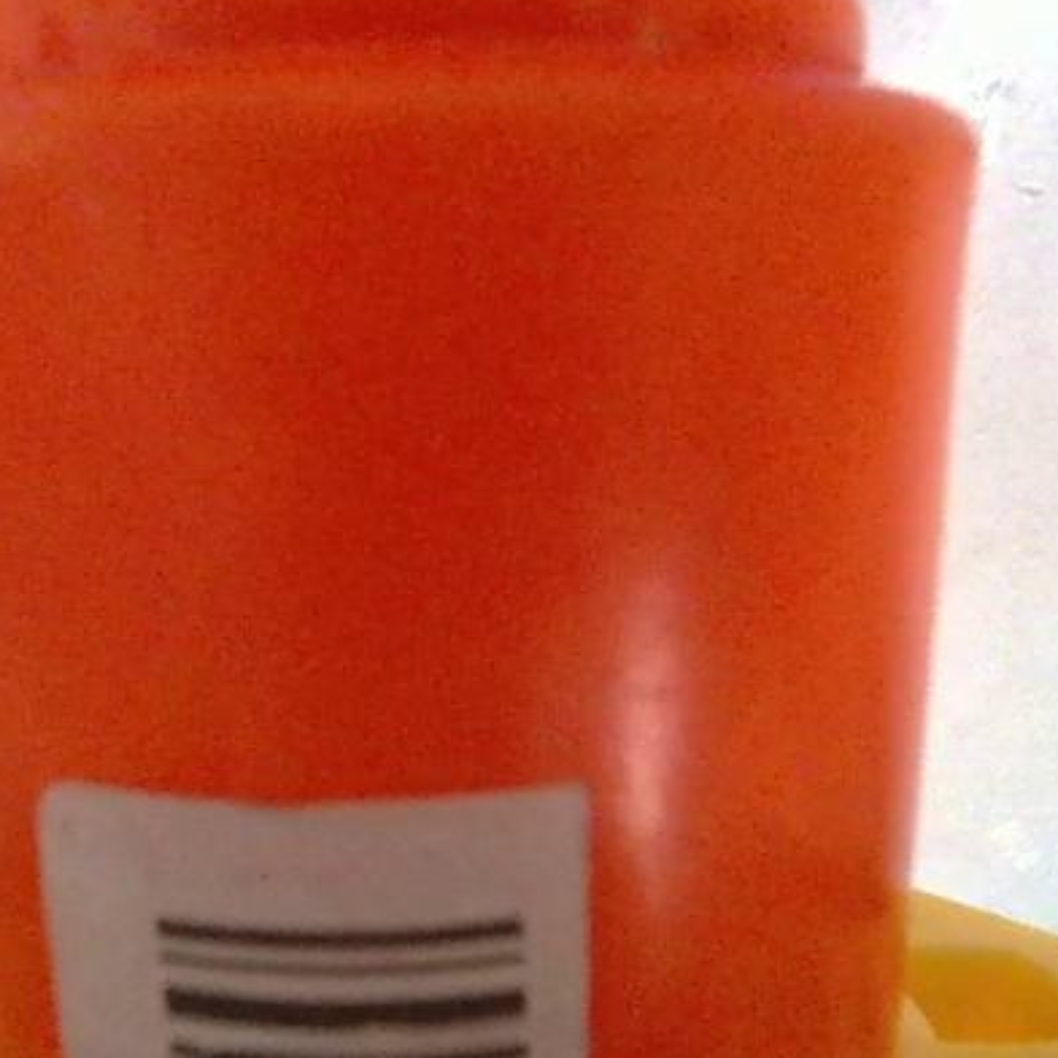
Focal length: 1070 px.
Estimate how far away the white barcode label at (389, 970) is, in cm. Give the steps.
Actual size: about 2.6 cm
Opposite edges: (55, 970), (587, 970)
Apparent size = 587 - 55 = 532 px
Depth = focal length * actual size / apparent size = 1070 * 2.6 / 532 = 5.2 cm
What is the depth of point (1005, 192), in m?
0.103
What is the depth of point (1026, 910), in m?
0.189
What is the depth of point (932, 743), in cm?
15.7
